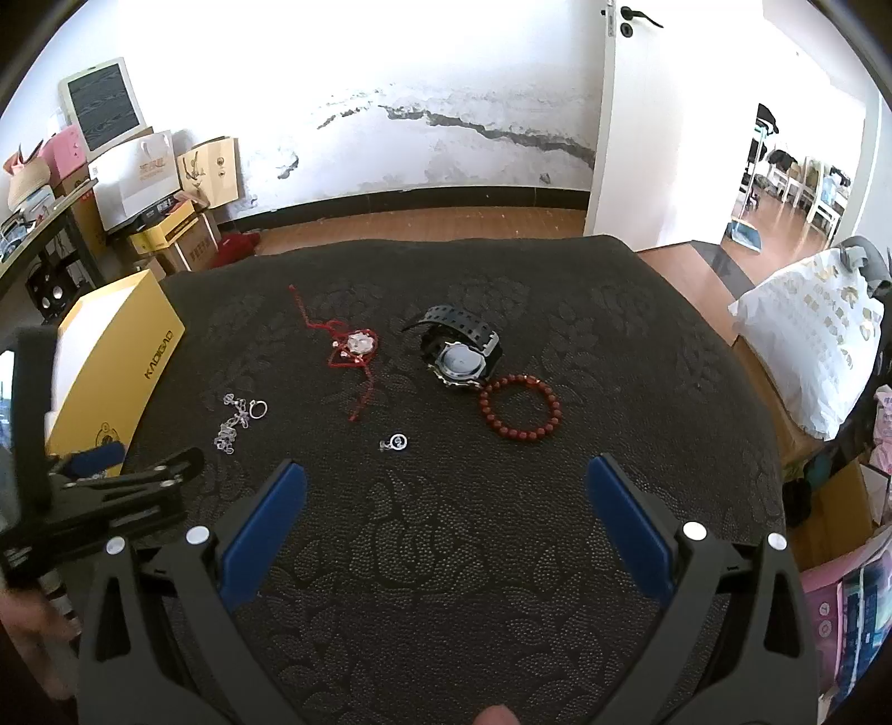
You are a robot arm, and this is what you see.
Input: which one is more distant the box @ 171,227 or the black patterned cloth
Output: The box.
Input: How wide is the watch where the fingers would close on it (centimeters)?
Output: Approx. 7.4 cm.
